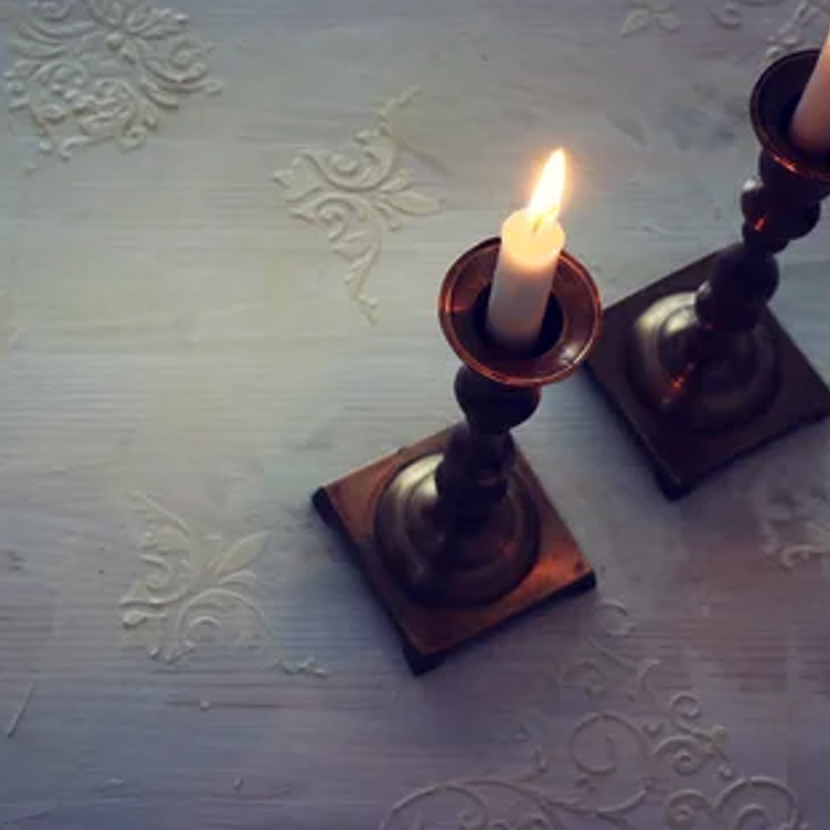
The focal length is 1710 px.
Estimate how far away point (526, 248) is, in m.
0.857
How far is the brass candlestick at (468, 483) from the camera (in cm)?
110.6
